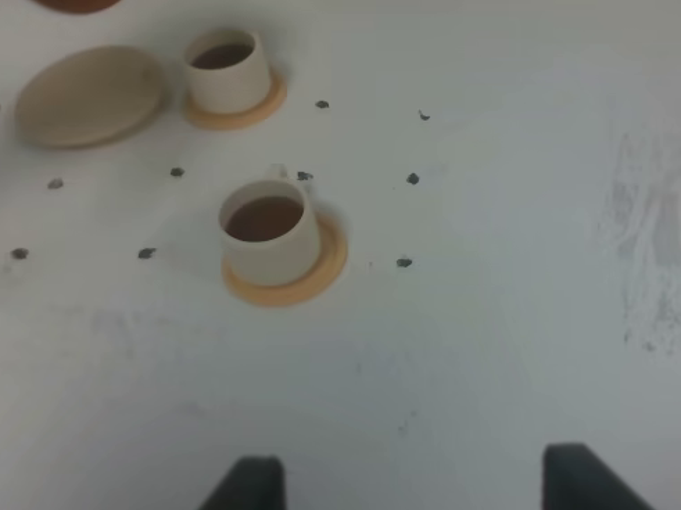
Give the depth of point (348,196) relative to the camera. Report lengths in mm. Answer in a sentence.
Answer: The z-distance from the camera to point (348,196) is 525 millimetres.
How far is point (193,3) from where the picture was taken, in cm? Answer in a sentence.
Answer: Measured from the camera, point (193,3) is 70.7 centimetres away.
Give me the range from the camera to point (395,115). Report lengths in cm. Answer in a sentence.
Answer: The depth of point (395,115) is 57.1 centimetres.
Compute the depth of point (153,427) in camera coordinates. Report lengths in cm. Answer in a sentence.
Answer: The camera sees point (153,427) at a depth of 43.0 centimetres.
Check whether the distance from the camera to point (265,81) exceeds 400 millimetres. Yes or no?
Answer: Yes.
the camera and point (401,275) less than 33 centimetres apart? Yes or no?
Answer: No.
